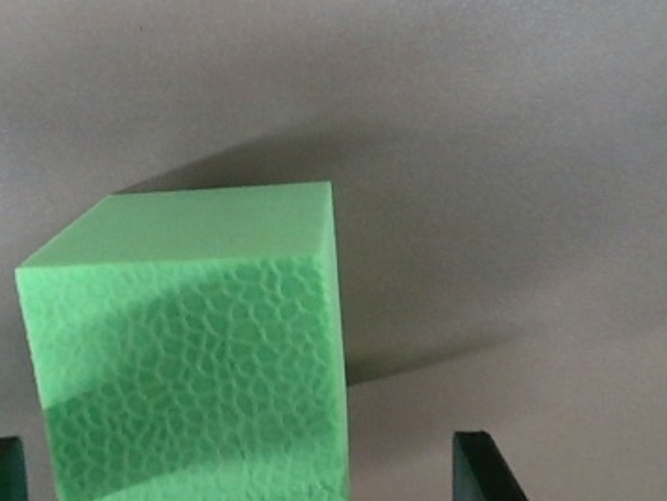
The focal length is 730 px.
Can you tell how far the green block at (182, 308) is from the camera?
0.138 m
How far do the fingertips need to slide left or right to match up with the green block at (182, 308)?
left: 0.010 m
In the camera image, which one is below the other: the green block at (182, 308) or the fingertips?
the fingertips
